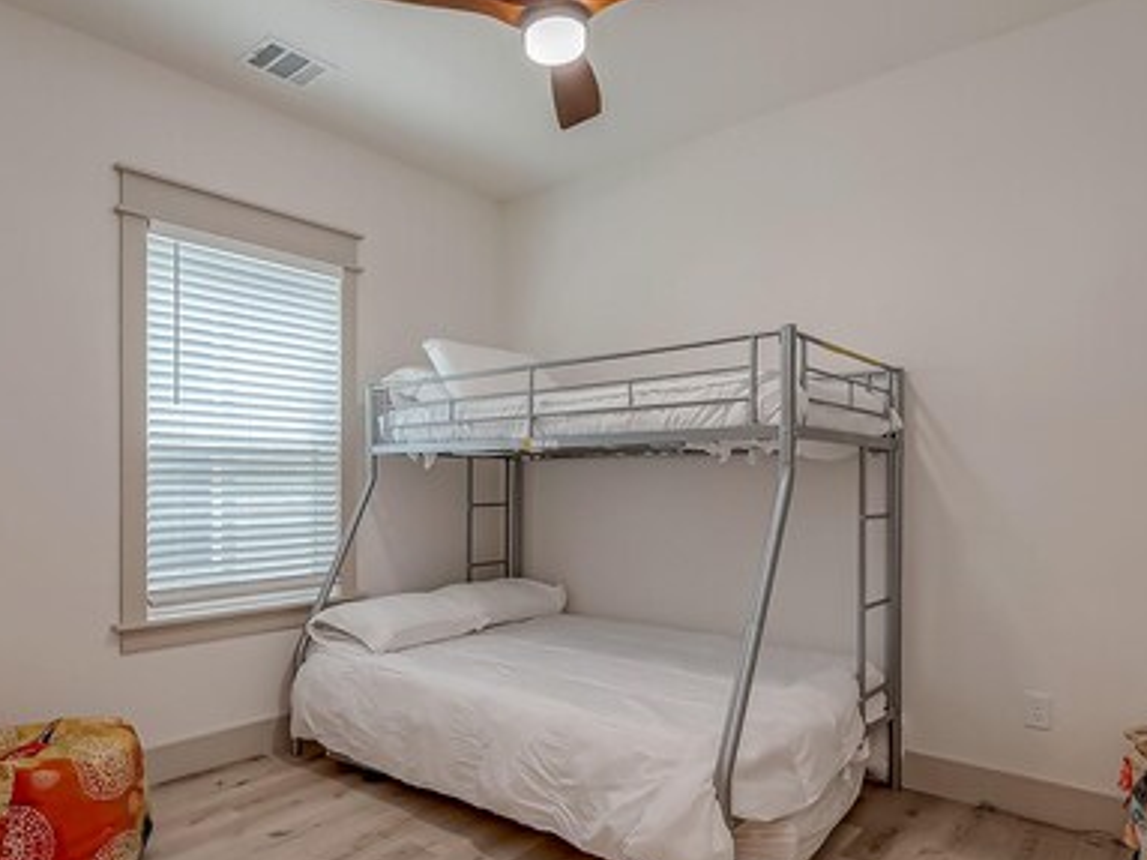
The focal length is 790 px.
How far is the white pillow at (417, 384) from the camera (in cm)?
337.5
